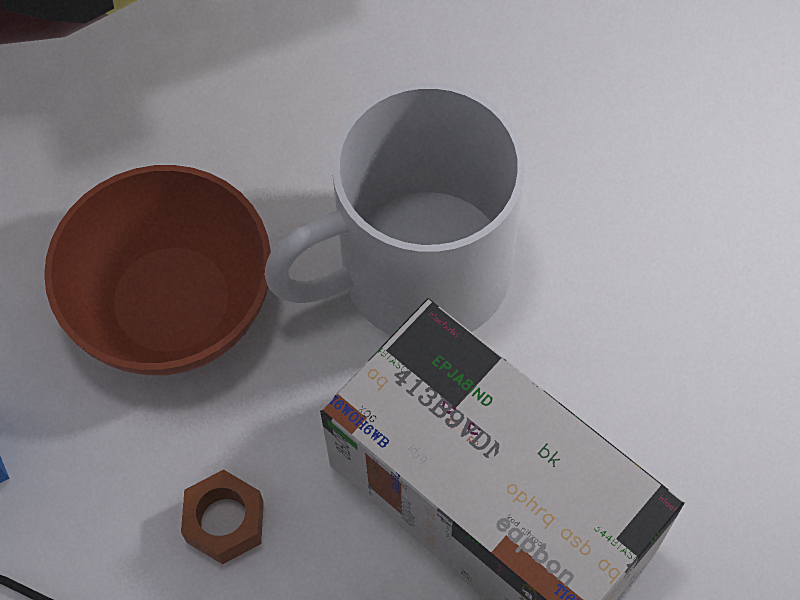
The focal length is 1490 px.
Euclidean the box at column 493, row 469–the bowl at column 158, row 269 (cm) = 20.2
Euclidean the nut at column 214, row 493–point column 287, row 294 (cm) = 9.0
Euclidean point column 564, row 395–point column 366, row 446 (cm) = 12.2
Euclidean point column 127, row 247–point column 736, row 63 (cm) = 30.8
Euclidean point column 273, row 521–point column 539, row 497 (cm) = 13.2
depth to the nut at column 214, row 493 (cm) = 63.7
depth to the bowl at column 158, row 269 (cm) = 68.8
